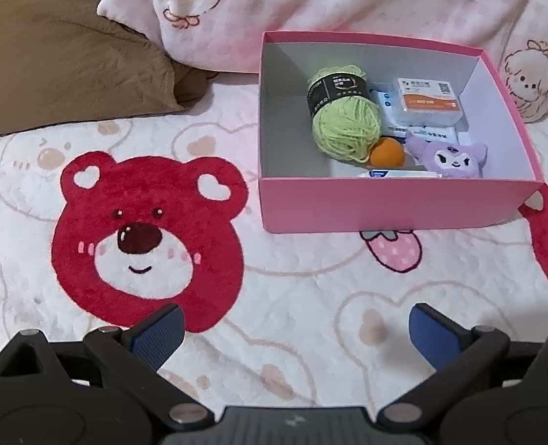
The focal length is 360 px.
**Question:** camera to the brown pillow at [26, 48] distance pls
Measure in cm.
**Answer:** Roughly 37.3 cm

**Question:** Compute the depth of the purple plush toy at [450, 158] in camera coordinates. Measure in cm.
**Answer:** Roughly 37.5 cm

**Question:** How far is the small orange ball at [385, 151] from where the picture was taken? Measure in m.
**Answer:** Roughly 0.376 m

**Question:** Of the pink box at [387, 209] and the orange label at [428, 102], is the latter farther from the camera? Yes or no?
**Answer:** Yes

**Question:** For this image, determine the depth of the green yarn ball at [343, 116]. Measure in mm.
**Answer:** Roughly 360 mm

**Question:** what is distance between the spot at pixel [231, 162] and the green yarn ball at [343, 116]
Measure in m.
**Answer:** Roughly 0.137 m

